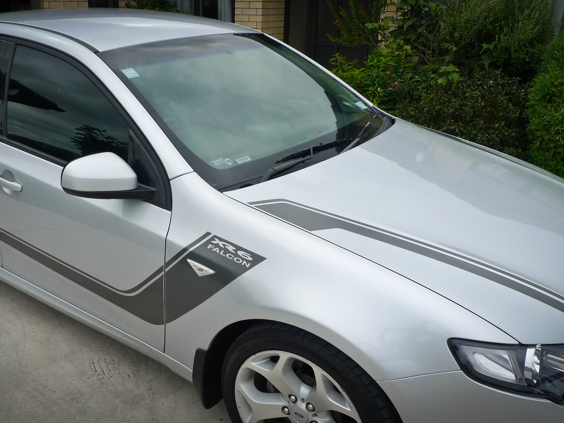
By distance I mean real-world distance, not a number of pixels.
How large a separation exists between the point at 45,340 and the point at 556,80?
403cm

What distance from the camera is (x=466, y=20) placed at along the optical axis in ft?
16.2

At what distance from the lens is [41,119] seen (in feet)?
7.88

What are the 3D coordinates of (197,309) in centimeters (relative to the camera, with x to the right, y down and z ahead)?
(-32, 36, 199)

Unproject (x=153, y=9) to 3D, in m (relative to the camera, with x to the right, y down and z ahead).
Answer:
(-1.83, -2.86, 7.56)

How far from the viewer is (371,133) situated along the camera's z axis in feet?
8.93

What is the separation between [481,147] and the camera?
2.94 metres

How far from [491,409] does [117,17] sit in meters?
2.51

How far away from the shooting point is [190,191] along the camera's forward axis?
1.97 metres

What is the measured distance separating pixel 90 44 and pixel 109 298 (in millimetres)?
1116

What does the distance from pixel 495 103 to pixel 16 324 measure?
4.00 meters

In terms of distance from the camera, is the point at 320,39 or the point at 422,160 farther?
the point at 320,39

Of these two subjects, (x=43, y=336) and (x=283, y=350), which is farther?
(x=43, y=336)

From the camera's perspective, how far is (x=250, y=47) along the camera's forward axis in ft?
9.27

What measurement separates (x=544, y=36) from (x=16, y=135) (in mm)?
4716

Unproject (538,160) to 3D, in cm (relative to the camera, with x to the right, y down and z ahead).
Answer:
(206, -41, 446)

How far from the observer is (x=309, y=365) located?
70.5 inches

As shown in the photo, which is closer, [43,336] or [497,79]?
[43,336]

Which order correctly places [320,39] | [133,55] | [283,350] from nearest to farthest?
[283,350] < [133,55] < [320,39]

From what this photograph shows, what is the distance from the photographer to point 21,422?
2.32 m

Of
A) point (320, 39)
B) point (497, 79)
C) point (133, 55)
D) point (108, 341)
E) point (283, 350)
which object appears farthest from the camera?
point (320, 39)

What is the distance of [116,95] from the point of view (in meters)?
2.14

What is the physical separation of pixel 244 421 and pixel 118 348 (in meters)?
1.03
